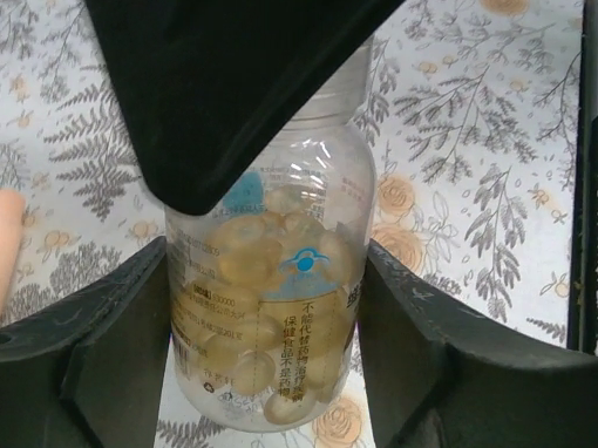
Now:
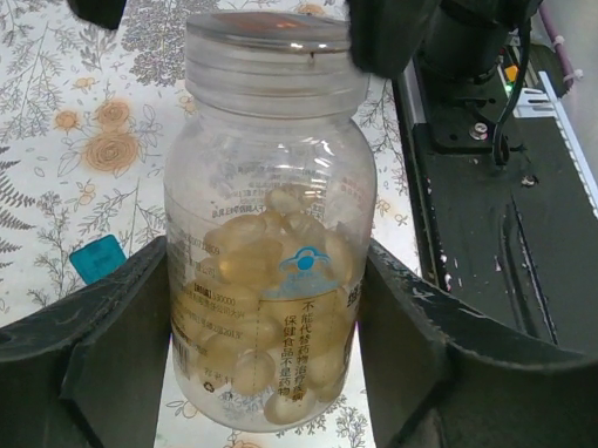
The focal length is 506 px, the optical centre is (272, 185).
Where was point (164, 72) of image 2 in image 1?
hidden
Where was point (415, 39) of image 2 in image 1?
moved
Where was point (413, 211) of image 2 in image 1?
[574, 211]
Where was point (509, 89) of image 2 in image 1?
out of view
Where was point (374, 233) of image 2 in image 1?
[524, 224]
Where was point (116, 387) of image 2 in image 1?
on the gripper
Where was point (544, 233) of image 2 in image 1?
out of view
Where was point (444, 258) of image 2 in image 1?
out of view
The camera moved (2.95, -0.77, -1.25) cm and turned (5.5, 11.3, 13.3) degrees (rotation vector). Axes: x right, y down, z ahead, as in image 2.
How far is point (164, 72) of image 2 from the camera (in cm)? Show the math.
Same point in image 1: hidden, so can't triangulate
Estimated depth: about 46.0 cm
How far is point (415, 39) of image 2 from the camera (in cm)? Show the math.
Same point in image 1: it moved, so can't triangulate
Estimated depth: about 8.2 cm
